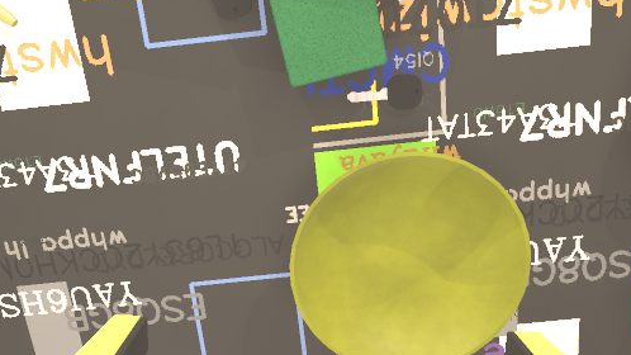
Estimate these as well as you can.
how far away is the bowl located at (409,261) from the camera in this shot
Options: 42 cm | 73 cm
42 cm
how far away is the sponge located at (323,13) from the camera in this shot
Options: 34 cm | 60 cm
34 cm
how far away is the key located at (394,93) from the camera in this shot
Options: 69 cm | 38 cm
38 cm
